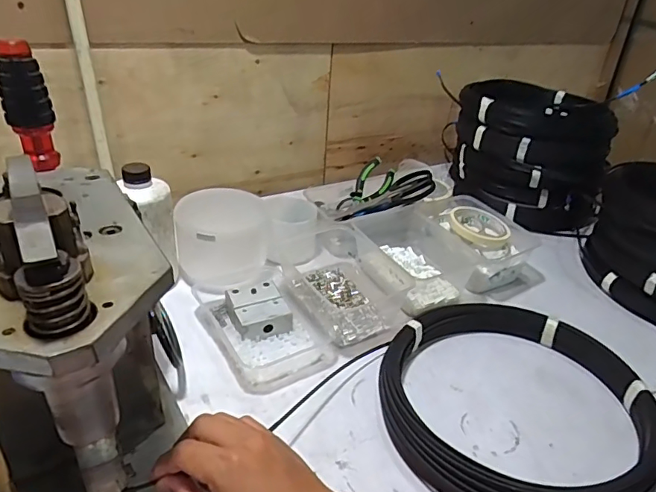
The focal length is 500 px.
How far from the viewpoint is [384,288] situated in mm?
686

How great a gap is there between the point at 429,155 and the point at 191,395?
0.902 metres

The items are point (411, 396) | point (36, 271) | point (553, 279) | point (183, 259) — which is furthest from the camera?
point (553, 279)

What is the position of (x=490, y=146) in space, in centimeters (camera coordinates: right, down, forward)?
(28.0, -17.2, 83.9)

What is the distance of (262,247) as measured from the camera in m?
0.708

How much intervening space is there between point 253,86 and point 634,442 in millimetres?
819

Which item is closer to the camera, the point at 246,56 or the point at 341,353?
the point at 341,353

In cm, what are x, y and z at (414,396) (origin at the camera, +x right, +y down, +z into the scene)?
(9.4, 16.3, 53.1)

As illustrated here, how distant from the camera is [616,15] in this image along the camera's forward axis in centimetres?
134.5

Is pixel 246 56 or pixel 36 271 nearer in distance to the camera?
pixel 36 271

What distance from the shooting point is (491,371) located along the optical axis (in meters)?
0.571

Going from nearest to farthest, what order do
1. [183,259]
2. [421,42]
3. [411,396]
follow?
1. [411,396]
2. [183,259]
3. [421,42]

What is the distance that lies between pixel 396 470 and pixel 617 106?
145.7 cm

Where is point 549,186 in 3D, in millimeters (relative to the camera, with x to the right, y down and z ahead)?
(378, -101, 823)

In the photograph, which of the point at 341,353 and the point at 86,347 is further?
the point at 341,353

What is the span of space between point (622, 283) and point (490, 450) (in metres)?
0.353

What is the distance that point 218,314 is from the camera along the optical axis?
63.2 cm

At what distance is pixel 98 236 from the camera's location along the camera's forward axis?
36.1cm

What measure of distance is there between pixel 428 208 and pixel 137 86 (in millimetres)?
521

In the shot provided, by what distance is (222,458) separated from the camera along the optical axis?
34.6 cm

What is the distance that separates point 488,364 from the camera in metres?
0.580

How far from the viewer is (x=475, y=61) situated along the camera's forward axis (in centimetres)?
117.8

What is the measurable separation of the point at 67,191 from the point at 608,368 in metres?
0.577
